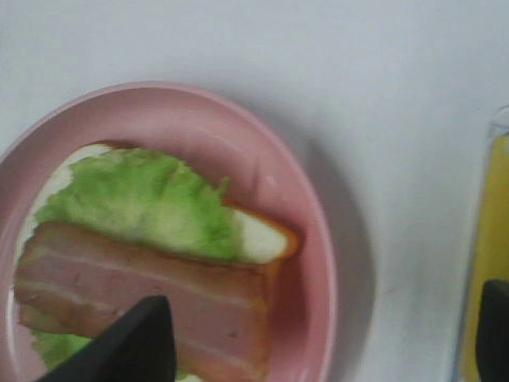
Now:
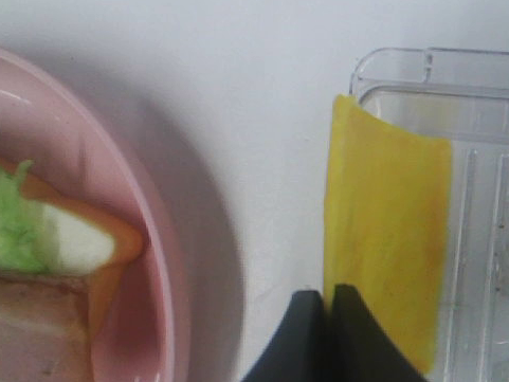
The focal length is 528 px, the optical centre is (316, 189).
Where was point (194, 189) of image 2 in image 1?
[337, 205]
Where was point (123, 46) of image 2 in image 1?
[286, 93]
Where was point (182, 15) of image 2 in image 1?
[334, 72]
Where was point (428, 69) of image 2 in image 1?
out of view
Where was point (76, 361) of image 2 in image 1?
[260, 327]
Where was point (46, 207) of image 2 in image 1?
[236, 212]
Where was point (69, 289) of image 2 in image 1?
[255, 272]
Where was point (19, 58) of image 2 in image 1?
[227, 102]
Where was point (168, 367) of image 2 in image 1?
[332, 335]
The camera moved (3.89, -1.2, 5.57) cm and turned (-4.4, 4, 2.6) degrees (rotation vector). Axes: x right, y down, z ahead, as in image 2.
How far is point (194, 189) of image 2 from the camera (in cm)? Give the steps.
In image 1: (337, 205)
Lens distortion: small
Without the rotation = (337, 205) rotated by (4.4, -4, -2.6) degrees = (300, 164)
Parallax in x = 300 - 194 = 106 px
Pixels from centre = 300 - 316 = -16 px
Depth = (focal length * move right - pixels from centre * move ahead) / parallax = (528 * 3.89 - (-16) * 5.57) / 106 = (2053.92 - (-89.12)) / 106 = 2143.04 / 106 = 20.2 cm
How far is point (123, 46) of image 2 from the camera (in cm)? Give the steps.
In image 1: (286, 93)
Lens distortion: small
Without the rotation = (286, 93) rotated by (4.4, -4, -2.6) degrees = (243, 52)
Parallax in x = 243 - 123 = 120 px
Pixels from centre = 243 - 316 = -73 px
Depth = (focal length * move right - pixels from centre * move ahead) / parallax = (528 * 3.89 - (-73) * 5.57) / 120 = (2053.92 - (-406.61)) / 120 = 2460.53 / 120 = 20.5 cm
